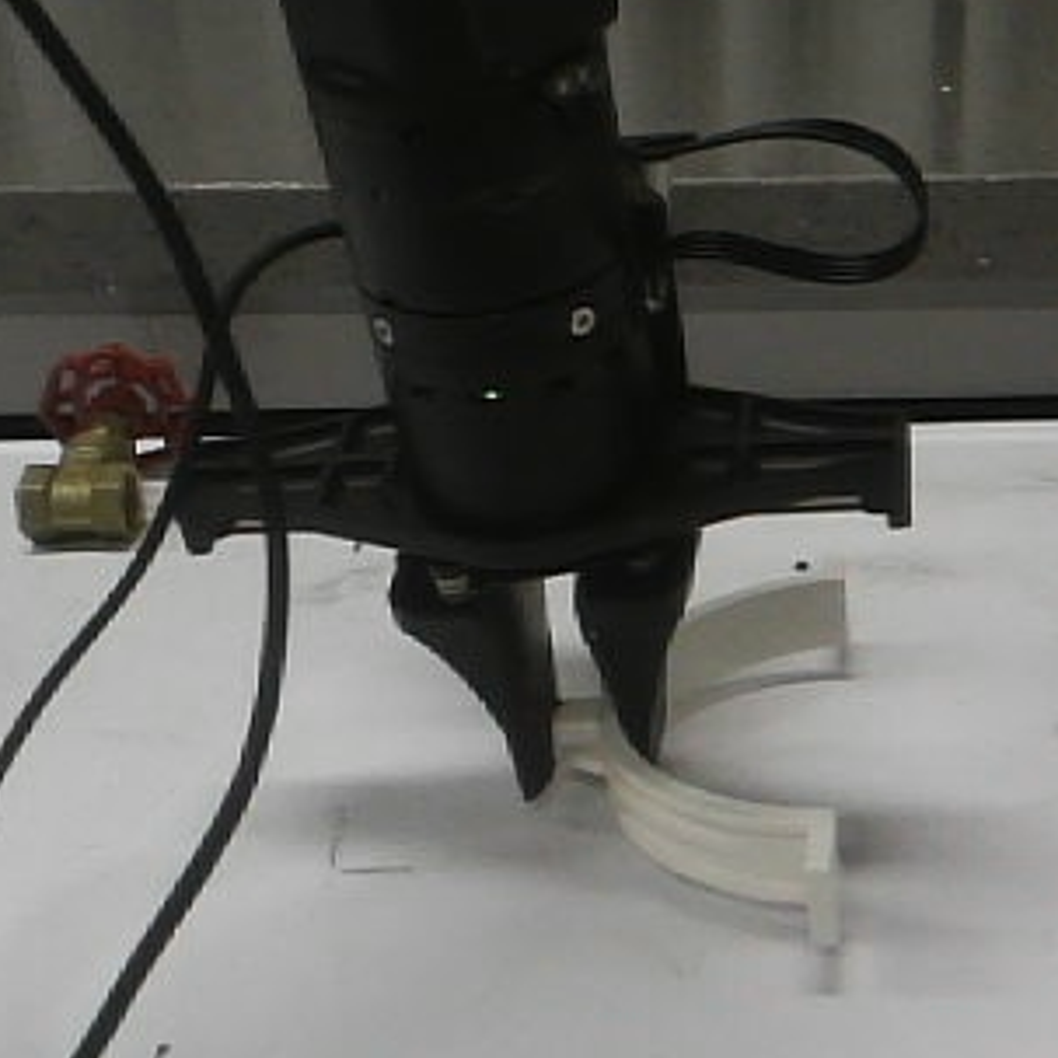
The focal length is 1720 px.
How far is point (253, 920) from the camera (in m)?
0.39
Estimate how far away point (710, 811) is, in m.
0.37
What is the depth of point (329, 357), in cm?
65.5
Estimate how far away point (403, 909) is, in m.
0.39
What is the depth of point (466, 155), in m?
0.30
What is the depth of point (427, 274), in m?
0.32
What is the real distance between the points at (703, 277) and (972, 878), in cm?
30.0
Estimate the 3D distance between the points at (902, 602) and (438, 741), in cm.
15.4
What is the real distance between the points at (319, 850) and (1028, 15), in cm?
101.3
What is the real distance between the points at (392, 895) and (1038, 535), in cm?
26.7
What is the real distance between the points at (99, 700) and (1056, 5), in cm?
101.5
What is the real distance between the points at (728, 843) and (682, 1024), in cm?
4.0
